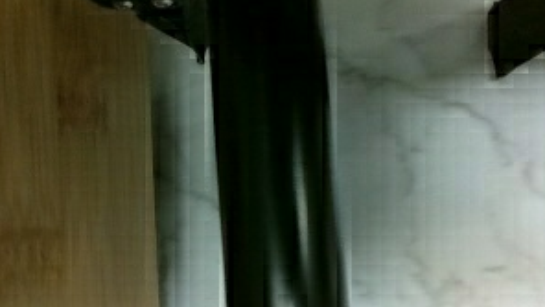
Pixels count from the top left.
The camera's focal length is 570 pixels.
Question: Depth to the spot at (429, 276), please.
Answer: 175 mm

Question: Checking: how far is the spot at (367, 100) from my camera right now?
Answer: 186 mm

Question: Estimate depth: the spot at (507, 173).
Answer: 175 mm

Question: Please report the distance between the lens and the spot at (420, 168).
Answer: 180 mm

Question: In three-dimensional space, how far apart are the spot at (494, 113) and the spot at (367, 100)?
Answer: 38 mm

Question: At what distance from the camera does the spot at (411, 258) appear?
Answer: 177 mm

Question: Distance of the spot at (544, 76) from the lens?
Answer: 176 mm

